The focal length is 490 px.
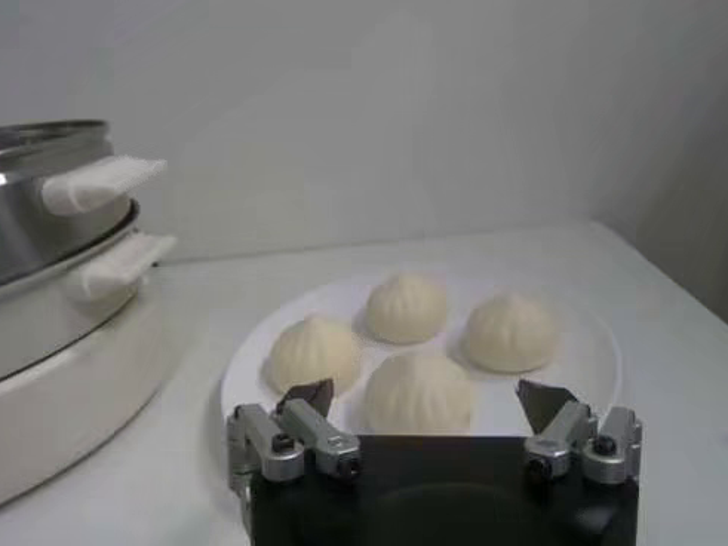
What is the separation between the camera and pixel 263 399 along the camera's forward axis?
38.2 cm

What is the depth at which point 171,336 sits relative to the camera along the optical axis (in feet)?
1.74

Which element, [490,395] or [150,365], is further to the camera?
[150,365]

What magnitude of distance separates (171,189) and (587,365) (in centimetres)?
57.1

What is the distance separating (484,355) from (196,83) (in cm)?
49.1

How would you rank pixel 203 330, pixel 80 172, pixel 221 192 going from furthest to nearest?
1. pixel 221 192
2. pixel 203 330
3. pixel 80 172

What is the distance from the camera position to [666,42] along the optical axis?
583 millimetres

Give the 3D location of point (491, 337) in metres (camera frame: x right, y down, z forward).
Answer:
(0.103, 0.052, 0.385)

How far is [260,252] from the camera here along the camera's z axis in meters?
0.72

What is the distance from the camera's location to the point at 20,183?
11.97 inches

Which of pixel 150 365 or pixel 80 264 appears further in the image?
pixel 150 365

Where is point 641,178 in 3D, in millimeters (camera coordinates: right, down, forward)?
(397, -135, 663)

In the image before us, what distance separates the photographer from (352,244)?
715mm

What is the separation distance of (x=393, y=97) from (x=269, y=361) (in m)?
0.38

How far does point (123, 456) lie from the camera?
0.38 m

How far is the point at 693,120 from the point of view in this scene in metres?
0.62

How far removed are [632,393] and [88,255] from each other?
414mm

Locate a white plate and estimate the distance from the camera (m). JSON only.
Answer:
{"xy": [584, 356], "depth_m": 0.385}
